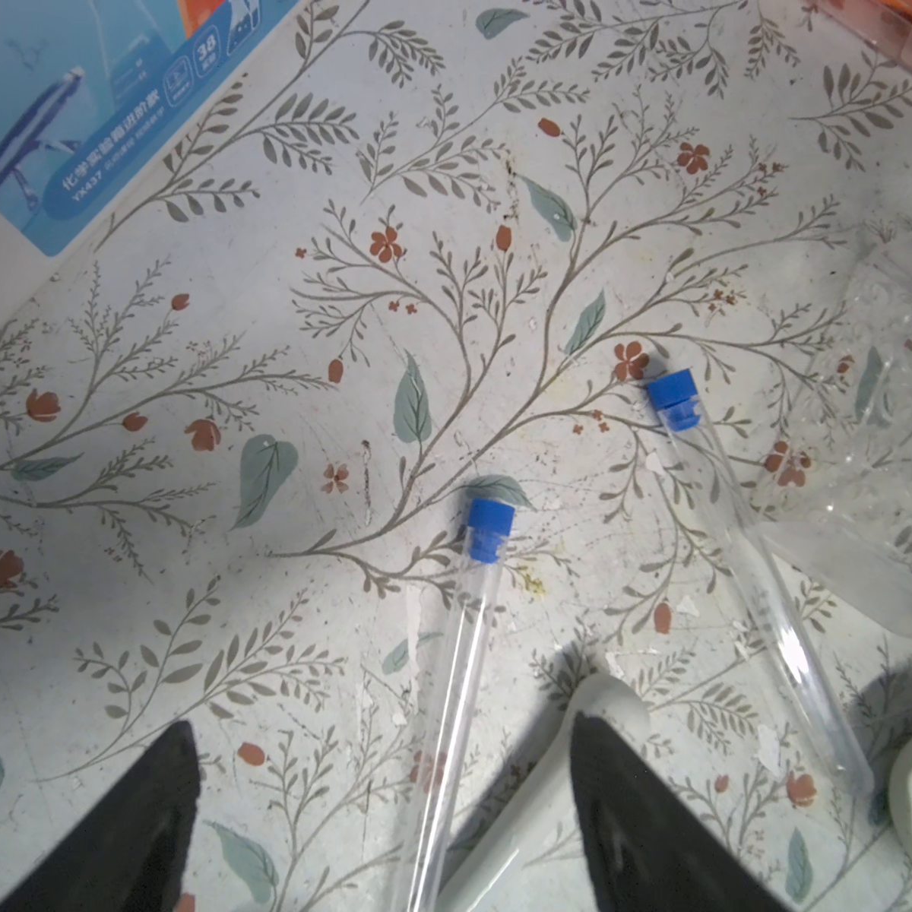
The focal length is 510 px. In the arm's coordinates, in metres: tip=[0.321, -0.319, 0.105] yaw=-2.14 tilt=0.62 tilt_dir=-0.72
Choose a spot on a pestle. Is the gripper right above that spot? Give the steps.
Pestle: at (530, 814)
Spot straight below the gripper: (353, 648)
Gap right in the image ≈ 0.057 m
Gap up in the image ≈ -0.049 m
Image right, in the arm's axes = (cos(yaw), sin(yaw)) = (cos(-2.14), sin(-2.14)) = (-0.539, -0.842)
Image up, in the arm's axes = (-sin(yaw), cos(yaw)) = (0.842, -0.539)
Move = gap right × image right + gap up × image up = 0.057 × (-0.539, -0.842) + (-0.049) × (0.842, -0.539) = (-0.072, -0.022) m
New position = tip + move = (0.321, -0.319) + (-0.072, -0.022) = (0.249, -0.341) m
Length of the move = √((-0.072)² + (-0.022)²) = 0.075 m
Lined up (within 0.02 m)? 0.075 ≥ 0.02, so no
